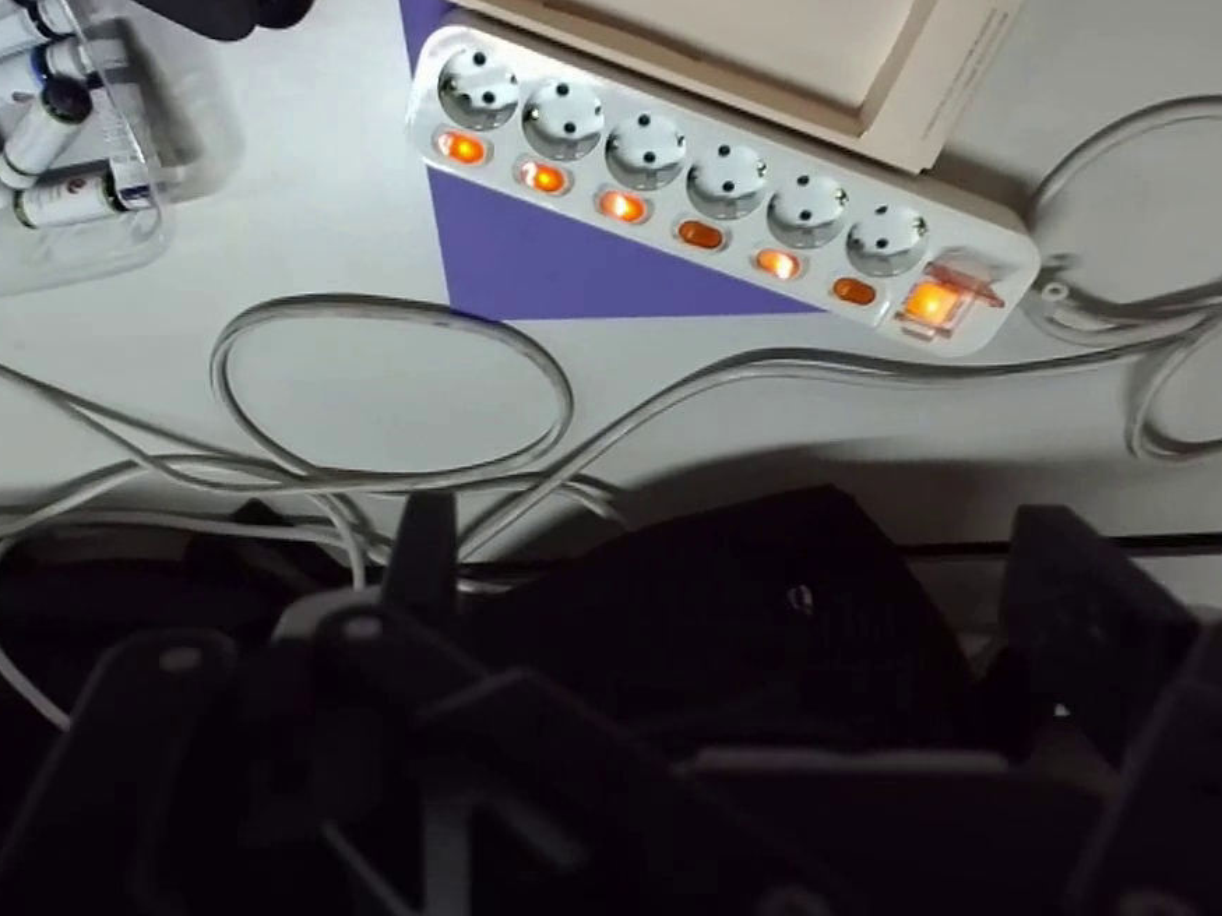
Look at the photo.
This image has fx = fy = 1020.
- Could you tell me the width of the power strip near (542, 124)? Answer in cm.
- 7.6 cm
- Please tell me how long the power strip near (542, 124) is. Answer in cm.
- 31.3 cm
